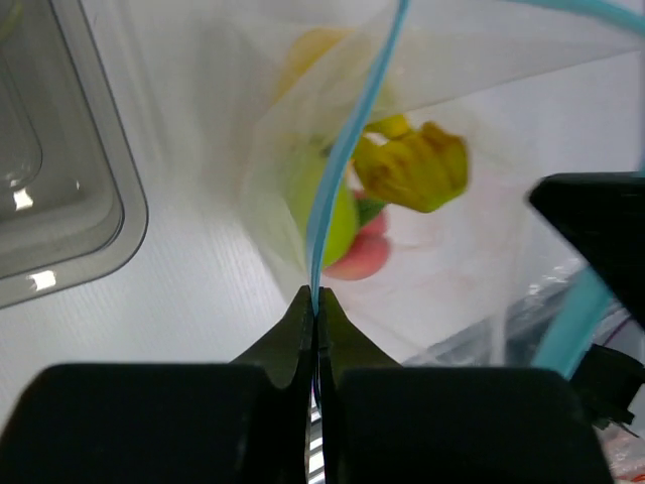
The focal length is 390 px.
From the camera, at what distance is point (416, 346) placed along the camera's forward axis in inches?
18.61

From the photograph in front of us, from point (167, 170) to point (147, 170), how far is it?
0.015 meters

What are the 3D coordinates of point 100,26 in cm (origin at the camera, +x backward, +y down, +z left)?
(-28.0, -15.8, 16.2)

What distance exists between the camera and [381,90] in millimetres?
389

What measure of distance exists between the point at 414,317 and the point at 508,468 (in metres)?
0.447

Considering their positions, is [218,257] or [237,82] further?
[218,257]

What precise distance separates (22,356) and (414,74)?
43.1 centimetres

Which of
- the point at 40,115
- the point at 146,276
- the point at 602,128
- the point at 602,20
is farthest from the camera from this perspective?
the point at 602,128

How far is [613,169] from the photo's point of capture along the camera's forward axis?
21.72 inches

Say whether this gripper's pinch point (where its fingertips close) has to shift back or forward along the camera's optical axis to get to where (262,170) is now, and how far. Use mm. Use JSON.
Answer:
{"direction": "forward", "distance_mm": 202}

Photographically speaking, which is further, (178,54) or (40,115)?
(178,54)

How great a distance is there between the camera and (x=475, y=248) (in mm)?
476

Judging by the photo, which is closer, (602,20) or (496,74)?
(496,74)

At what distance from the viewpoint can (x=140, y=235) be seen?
242 mm

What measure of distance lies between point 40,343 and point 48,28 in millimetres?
234

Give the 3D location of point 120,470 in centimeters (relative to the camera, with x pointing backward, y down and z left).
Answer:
(-2.9, 1.7, 1.5)

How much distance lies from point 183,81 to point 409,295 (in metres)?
0.315

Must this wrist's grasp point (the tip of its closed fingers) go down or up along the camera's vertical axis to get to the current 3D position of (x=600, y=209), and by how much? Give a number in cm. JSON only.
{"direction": "up", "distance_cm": 3.2}

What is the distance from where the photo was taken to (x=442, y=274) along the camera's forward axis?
46.4 cm

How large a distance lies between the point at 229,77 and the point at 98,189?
0.137 m

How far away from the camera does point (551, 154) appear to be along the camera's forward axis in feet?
1.623

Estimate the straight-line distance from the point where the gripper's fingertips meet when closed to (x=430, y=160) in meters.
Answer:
0.096

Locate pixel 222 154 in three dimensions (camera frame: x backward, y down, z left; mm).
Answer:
(-334, -77, 87)

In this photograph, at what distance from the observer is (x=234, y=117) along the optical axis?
0.332 meters

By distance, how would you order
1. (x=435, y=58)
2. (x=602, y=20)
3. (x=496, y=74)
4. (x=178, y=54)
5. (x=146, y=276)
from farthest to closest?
1. (x=602, y=20)
2. (x=496, y=74)
3. (x=435, y=58)
4. (x=146, y=276)
5. (x=178, y=54)

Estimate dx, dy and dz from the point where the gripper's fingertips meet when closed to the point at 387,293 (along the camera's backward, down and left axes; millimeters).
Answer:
(-288, 34, -72)

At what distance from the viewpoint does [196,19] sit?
0.304m
